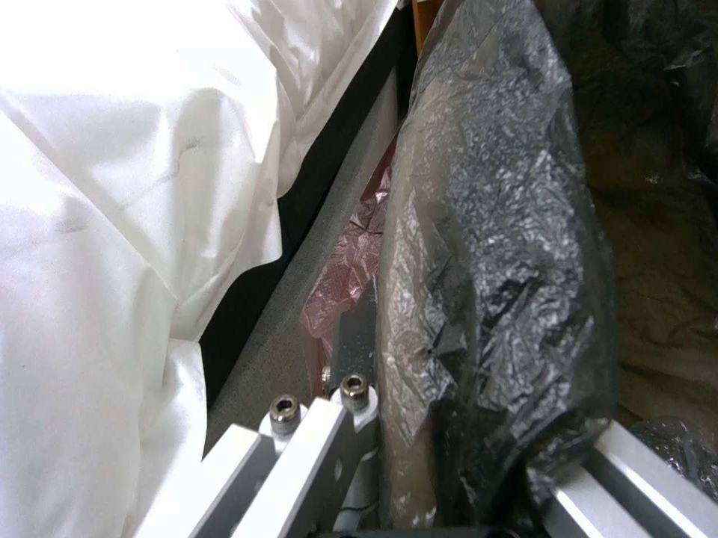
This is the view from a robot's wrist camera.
**Question:** Are the camera and the spot at pixel <244, 354> separated by more than 100 centimetres? Write 1 for yes and 0 for no.
**Answer:** 0

**Question:** Which is the more distant of the spot at pixel <339, 54> and the spot at pixel <44, 278>? Use a full sentence.
**Answer:** In terms of distance to the camera, between the spot at pixel <339, 54> and the spot at pixel <44, 278> the larger belongs to the spot at pixel <339, 54>.

**Question:** Less than 30 centimetres from the camera: is that where the spot at pixel <72, 404> is? Write 1 for yes and 0 for no.
**Answer:** 1

**Question:** What depth does the camera see the spot at pixel <246, 259> at? Use a full sentence.
**Answer:** The image puts the spot at pixel <246, 259> at a depth of 29.6 centimetres.

